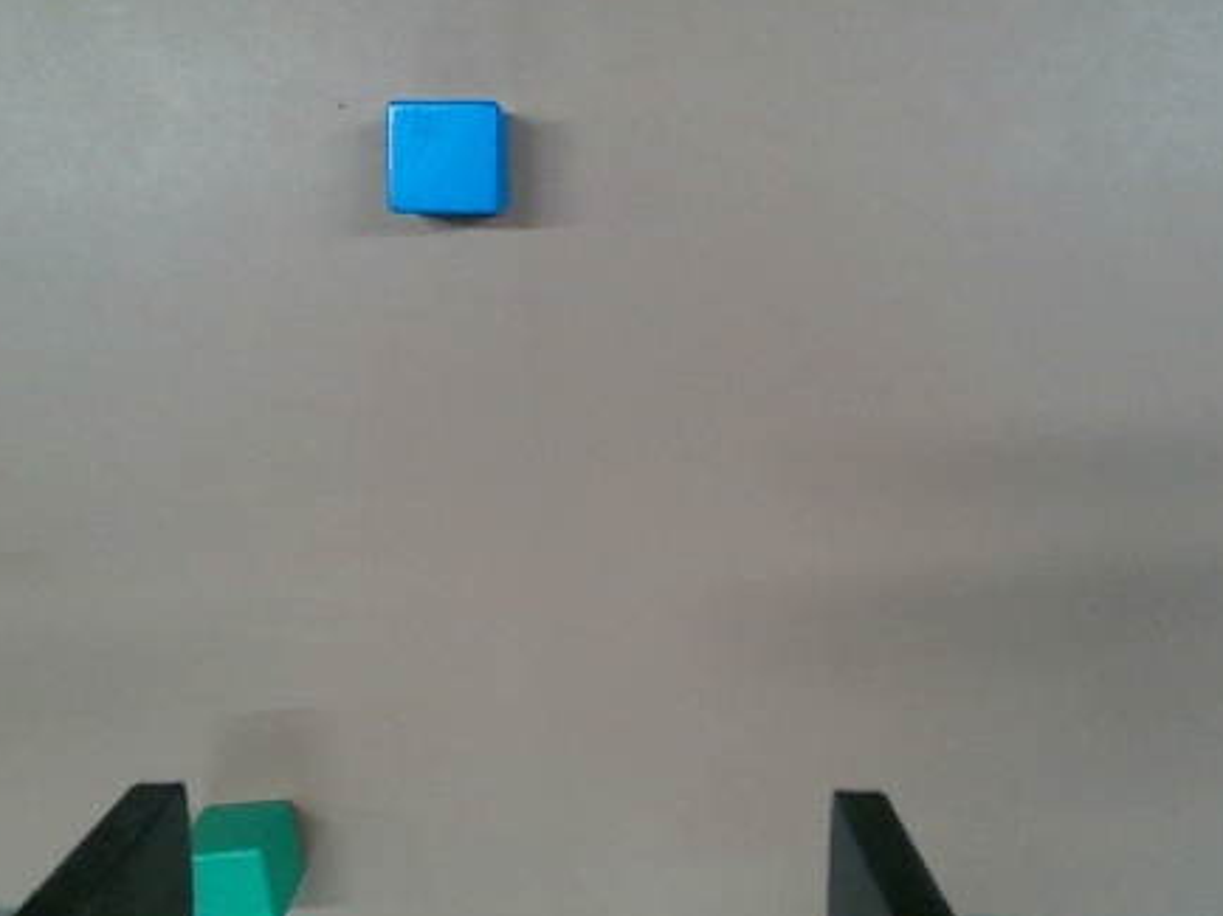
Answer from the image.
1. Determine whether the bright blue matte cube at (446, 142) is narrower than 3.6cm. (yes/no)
no
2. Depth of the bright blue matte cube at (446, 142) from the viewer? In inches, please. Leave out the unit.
18.9
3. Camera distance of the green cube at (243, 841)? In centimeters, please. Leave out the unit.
56.0
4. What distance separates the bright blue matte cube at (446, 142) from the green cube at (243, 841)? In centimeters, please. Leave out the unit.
36.8
